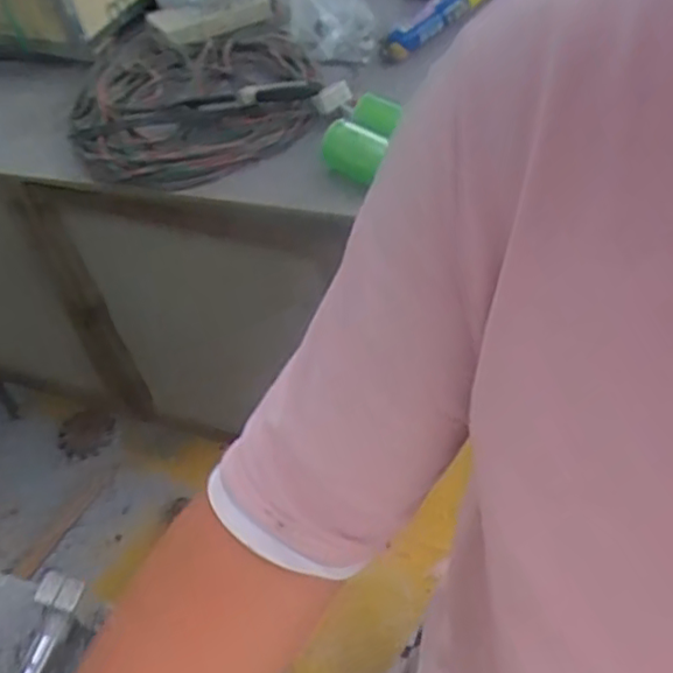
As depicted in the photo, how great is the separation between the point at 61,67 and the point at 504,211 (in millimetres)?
1018

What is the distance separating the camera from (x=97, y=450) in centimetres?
179.7

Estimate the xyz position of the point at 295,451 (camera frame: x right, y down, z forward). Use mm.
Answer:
(-20, 56, 352)

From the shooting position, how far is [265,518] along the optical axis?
1.204 feet

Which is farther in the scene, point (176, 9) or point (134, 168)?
point (176, 9)

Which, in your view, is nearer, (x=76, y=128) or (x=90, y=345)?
(x=76, y=128)

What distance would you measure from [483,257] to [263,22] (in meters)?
0.931

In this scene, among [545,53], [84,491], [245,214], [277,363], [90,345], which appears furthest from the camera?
[84,491]

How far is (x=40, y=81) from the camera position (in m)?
1.051

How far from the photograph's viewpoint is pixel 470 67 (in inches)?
10.47

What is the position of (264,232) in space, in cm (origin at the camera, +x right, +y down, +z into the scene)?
(-8.8, -12.6, 87.2)

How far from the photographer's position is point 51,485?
185.2 cm

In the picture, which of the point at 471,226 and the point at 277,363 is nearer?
the point at 471,226

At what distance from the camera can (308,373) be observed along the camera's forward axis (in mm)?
349

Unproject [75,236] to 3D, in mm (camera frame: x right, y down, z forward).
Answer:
(-386, -148, 1059)

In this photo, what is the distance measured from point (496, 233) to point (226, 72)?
80.7cm

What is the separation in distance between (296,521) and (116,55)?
2.836 feet

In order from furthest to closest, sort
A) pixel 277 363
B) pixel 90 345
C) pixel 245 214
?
pixel 90 345, pixel 277 363, pixel 245 214

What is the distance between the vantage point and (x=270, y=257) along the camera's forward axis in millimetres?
885

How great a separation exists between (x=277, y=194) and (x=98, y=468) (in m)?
1.227

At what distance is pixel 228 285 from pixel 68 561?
1041 mm

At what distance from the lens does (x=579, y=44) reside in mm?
237

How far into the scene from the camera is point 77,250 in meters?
1.093
